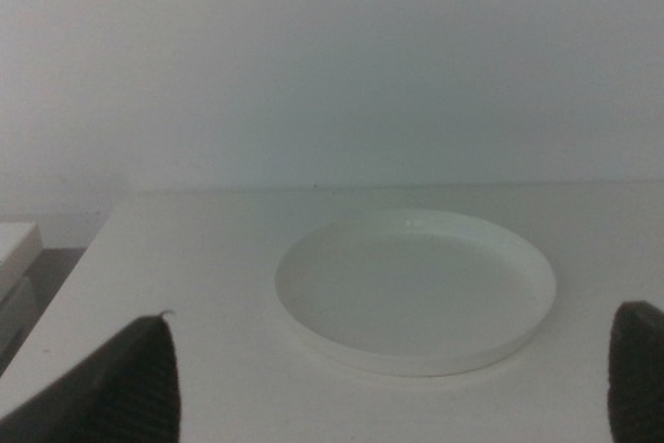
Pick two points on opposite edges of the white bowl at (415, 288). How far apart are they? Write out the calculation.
Real size ≈ 18.0 cm
Edges: (277, 292), (554, 292)
Apparent size = 554 − 277 = 277 px
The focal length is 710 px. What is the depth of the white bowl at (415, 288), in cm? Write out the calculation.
Distance = focal length × real size / apparent size = 710 × 18.0 / 277 = 46.1 cm
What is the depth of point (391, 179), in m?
0.644
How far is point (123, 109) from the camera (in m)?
0.610
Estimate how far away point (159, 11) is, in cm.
57.8
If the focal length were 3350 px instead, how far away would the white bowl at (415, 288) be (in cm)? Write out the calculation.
Distance = focal length × real size / apparent size = 3350 × 18.0 / 277 = 217.7 cm
